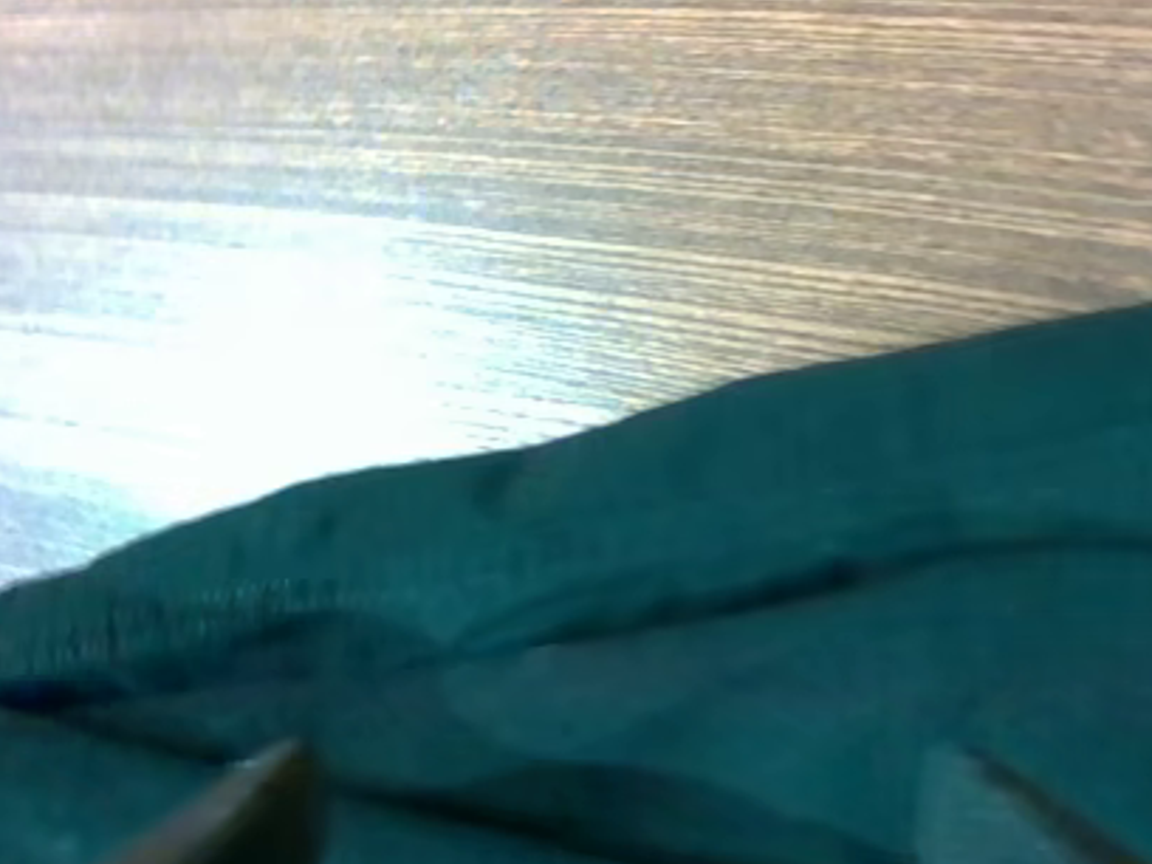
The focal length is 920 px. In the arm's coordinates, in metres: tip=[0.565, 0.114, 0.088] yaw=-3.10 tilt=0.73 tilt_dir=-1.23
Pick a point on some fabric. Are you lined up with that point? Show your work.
Fabric: pixel (648, 650)
Going straight down, the gripper lands at: (759, 746)
Offset right in the picture: about -0.022 m
Offset up in the picture: about 0.018 m
Picture right, in the arm's axes = (cos(yaw), sin(yaw)) = (cos(-3.10), sin(-3.10)) = (-0.999, -0.042)
Picture up, in the arm's axes = (-sin(yaw), cos(yaw)) = (0.042, -0.999)
Move = offset right * picture right + offset up * picture up = -0.022 * (-0.999, -0.042) + 0.018 * (0.042, -0.999) = (0.023, -0.017) m
Target = tip + move = (0.565, 0.114) + (0.023, -0.017) = (0.588, 0.097) m
Length of the move = sqrt(0.023^2 + (-0.017)^2) = 0.029 m
Lined up (within 0.02 m)? 0.029 >= 0.02, so no
